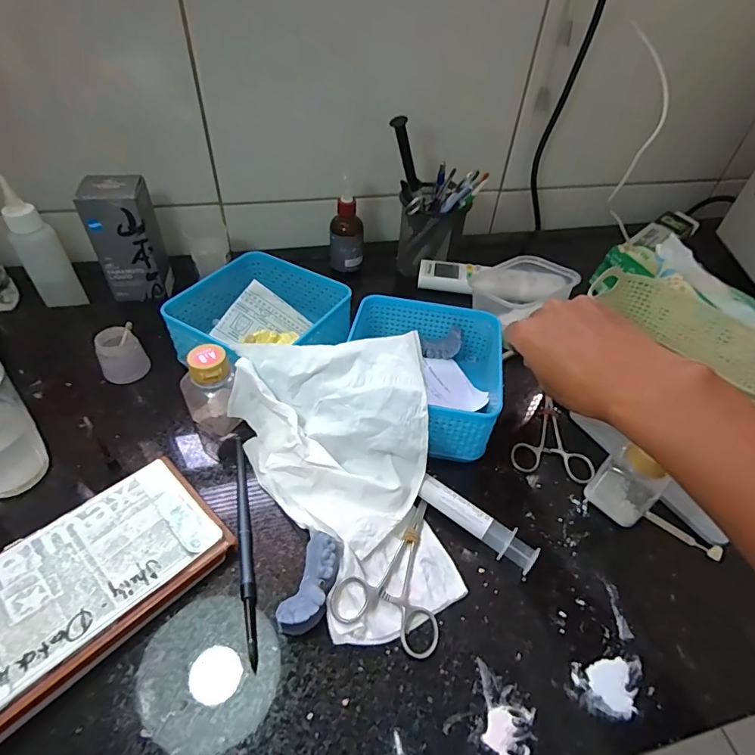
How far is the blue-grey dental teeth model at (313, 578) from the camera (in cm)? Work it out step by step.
Edges: (334, 537), (288, 635)
Physical size parallel to the image plane: about 7.0 cm
Size in pixels = sqrt((334 - 288)^2 + (635 - 537)^2) = 108 px
Focal length: about 450 px
Distance = focal length * physical size / size in pixels = 450 * 7.0 / 108 = 29.2 cm
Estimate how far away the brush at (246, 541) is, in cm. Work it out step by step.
Edges: (241, 441), (251, 668)
Physical size parallel to the image plane: about 16.1 cm
Size in pixels = sqrt((251 - 241)^2 + (668 - 441)^2) = 227 px
Distance = focal length * physical size / size in pixels = 450 * 16.1 / 227 = 31.9 cm
